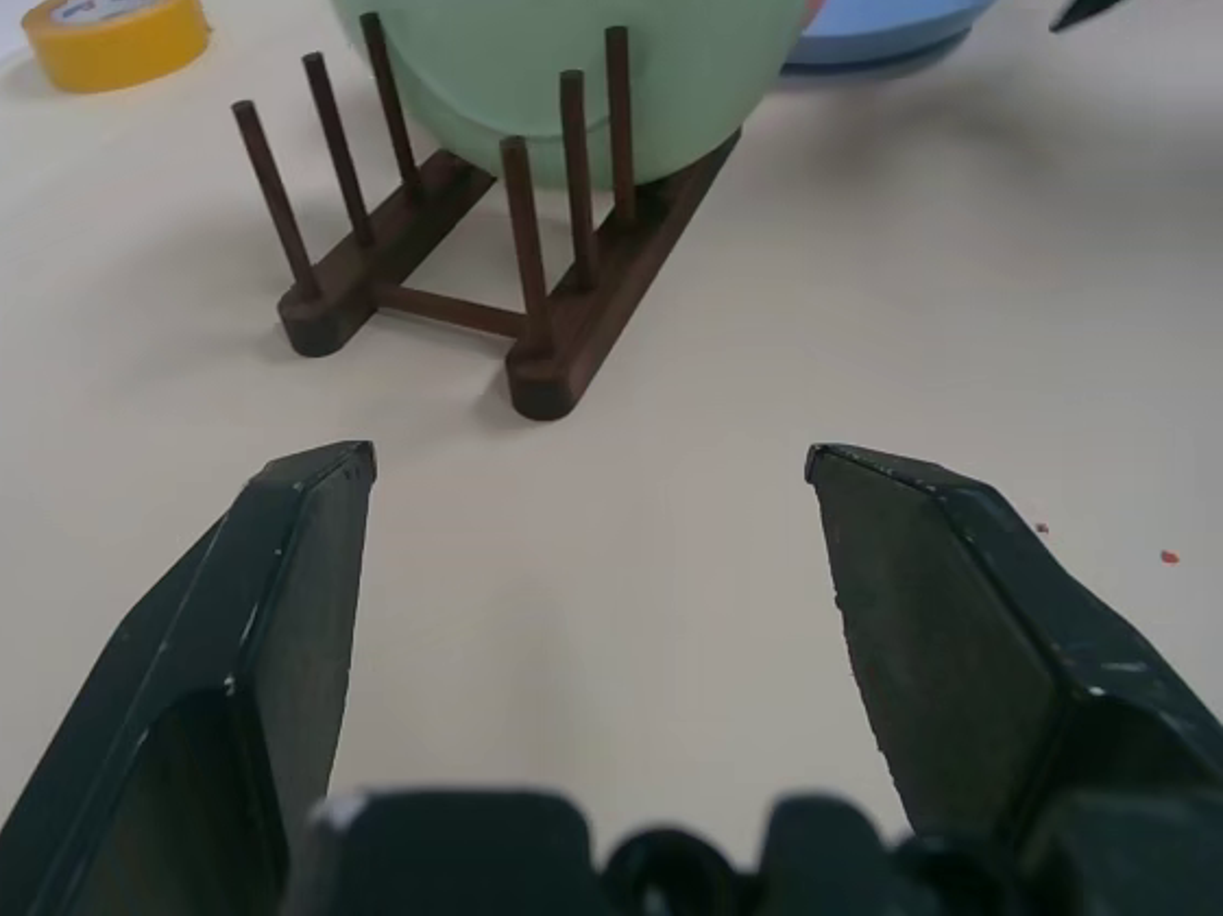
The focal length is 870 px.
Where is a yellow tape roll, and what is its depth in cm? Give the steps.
Pixel: (125, 31)
Edges: (37, 57), (199, 4)
Span in pixels = sqrt((199 - 37)**2 + (57 - 4)**2) = 170 px
Actual span ~ 9.8 cm
Distance from the camera = focal length * actual span / span in pixels = 870 * 9.8 / 170 = 50.2 cm
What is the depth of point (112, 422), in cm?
28.2
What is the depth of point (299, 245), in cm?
27.8
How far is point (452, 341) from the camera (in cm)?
29.2
